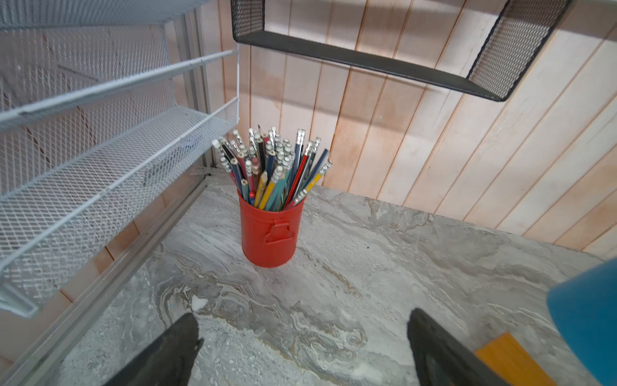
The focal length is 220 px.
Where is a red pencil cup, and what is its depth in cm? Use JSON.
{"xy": [268, 234], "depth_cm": 28.0}
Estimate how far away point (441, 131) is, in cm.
42.6
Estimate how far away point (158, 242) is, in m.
0.343
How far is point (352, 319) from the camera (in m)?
0.300
